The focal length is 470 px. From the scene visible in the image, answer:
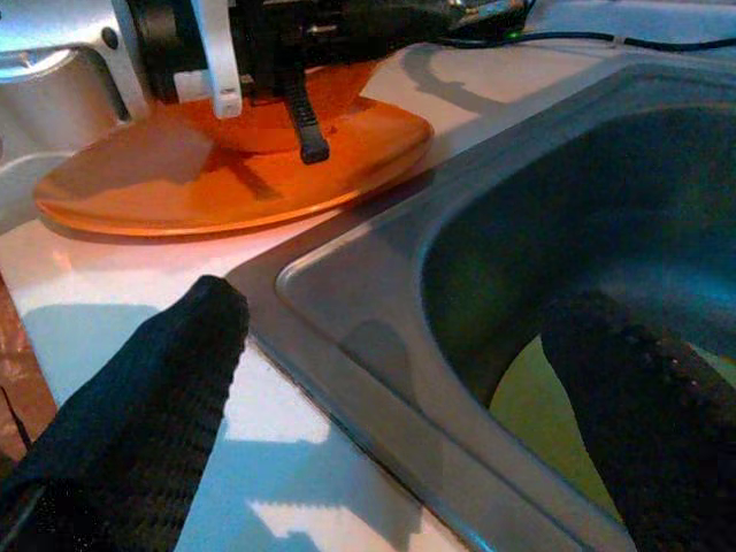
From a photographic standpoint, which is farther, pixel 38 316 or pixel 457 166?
pixel 457 166

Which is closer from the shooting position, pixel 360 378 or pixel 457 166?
pixel 360 378

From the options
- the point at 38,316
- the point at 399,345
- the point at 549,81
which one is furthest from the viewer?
the point at 549,81

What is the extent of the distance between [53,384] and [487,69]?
0.43 meters

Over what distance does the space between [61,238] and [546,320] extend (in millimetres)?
266

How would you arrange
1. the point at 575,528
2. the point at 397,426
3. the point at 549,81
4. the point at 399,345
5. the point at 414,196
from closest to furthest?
the point at 575,528 → the point at 397,426 → the point at 399,345 → the point at 414,196 → the point at 549,81

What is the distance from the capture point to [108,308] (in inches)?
8.19

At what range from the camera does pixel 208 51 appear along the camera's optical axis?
0.551 feet

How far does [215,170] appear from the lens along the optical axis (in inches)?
11.40

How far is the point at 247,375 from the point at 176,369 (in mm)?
104

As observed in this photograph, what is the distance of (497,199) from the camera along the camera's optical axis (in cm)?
27.8

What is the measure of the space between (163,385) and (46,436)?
0.01 metres

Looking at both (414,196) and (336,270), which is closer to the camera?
(336,270)

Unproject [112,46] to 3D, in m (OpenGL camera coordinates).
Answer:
(-0.089, 0.077, -0.158)

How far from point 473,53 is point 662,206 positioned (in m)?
0.25

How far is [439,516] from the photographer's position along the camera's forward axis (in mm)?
124

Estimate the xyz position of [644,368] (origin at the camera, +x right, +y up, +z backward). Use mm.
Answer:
(42, -15, -71)

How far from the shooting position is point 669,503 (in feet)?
0.22

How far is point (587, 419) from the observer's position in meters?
0.09

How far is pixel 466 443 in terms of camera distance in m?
0.14

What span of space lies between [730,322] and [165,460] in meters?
0.44

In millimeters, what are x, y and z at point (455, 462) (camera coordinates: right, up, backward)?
(25, -56, -134)

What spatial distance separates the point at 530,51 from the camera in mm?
476
